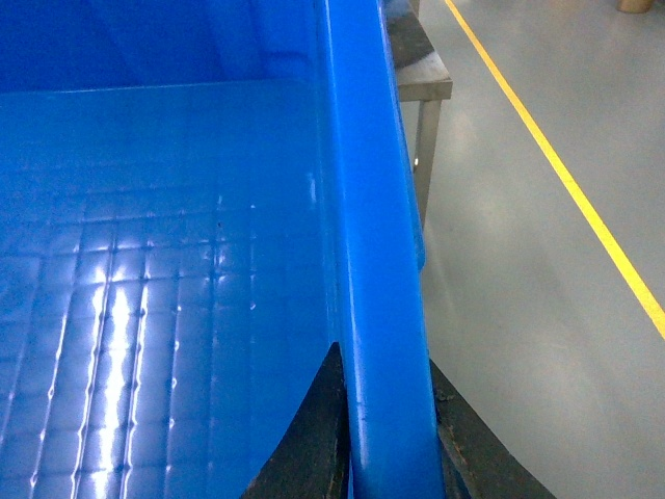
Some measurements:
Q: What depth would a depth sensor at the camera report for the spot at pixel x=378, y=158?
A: roughly 93 millimeters
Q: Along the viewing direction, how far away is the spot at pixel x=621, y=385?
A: roughly 1167 millimeters
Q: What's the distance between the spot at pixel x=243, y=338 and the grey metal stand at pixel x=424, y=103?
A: roughly 786 millimeters
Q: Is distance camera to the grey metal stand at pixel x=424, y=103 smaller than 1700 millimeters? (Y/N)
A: Y
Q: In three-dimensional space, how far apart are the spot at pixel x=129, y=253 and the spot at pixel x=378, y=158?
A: roughly 217 millimeters
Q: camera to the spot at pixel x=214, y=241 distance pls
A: roughly 256 millimeters
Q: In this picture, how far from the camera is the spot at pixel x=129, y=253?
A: roughly 259 millimeters
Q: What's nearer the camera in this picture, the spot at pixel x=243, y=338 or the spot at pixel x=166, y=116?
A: the spot at pixel x=243, y=338
